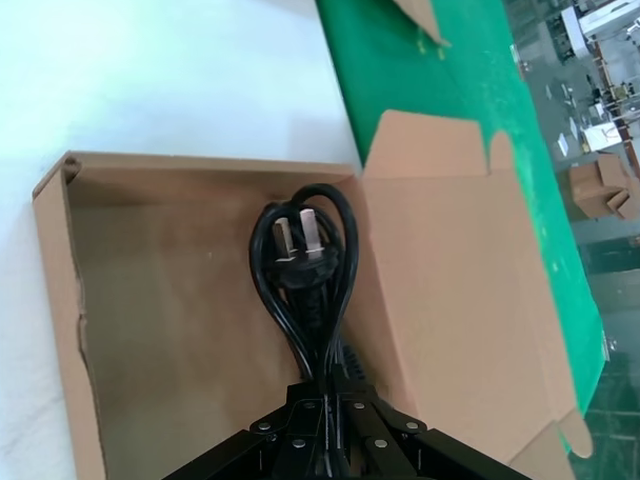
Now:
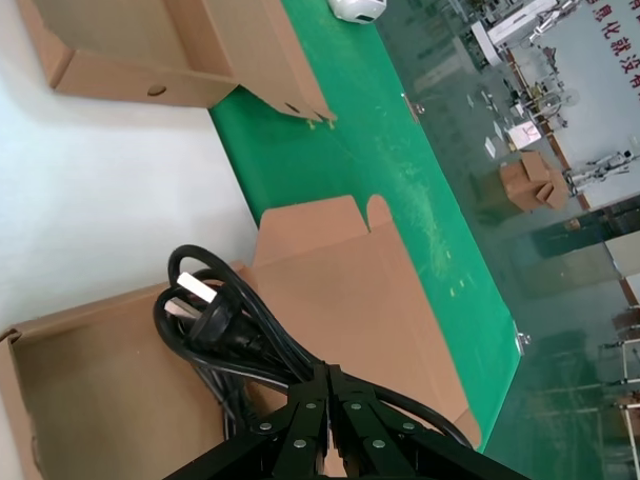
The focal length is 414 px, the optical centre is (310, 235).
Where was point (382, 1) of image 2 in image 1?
out of view
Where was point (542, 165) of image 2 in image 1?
[620, 171]
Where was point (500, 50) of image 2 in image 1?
[589, 41]
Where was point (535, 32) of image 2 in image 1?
[635, 23]
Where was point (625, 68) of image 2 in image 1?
out of view
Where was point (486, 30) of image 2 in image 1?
[578, 17]
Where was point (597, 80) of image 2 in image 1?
out of view
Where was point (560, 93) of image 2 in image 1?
out of view
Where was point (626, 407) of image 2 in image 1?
out of view
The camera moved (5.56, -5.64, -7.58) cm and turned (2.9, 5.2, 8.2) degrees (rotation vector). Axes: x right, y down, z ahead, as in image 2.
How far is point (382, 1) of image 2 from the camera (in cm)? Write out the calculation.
Match in image 1: out of view, so can't triangulate
Depth: about 80.1 cm
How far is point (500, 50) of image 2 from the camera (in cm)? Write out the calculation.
Match in image 1: (589, 41)
Lens distortion: small
Corrected for the turn = (589, 41) rotated by (-2.9, -5.2, -8.2) degrees = (506, 43)
Disparity in y = 43 - 50 = -7 px, too small to triangulate
Depth: about 518.0 cm
